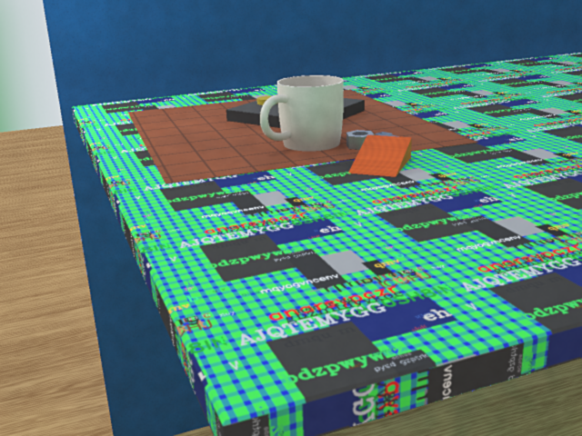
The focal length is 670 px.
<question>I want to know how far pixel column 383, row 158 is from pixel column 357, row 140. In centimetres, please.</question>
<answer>7.9 cm</answer>
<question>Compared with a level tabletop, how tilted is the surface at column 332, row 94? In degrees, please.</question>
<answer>90°</answer>
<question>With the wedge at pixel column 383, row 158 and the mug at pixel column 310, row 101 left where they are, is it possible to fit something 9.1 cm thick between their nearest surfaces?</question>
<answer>nope</answer>
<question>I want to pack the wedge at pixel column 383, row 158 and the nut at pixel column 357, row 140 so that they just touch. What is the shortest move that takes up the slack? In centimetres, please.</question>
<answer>2.0 cm</answer>
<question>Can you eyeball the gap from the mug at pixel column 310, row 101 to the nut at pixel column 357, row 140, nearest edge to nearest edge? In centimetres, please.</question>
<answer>0.7 cm</answer>
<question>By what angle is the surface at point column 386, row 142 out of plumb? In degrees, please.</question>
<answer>72°</answer>
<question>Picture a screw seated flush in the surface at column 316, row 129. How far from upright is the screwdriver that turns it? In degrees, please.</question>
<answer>85°</answer>
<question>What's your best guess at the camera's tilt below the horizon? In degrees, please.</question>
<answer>21°</answer>
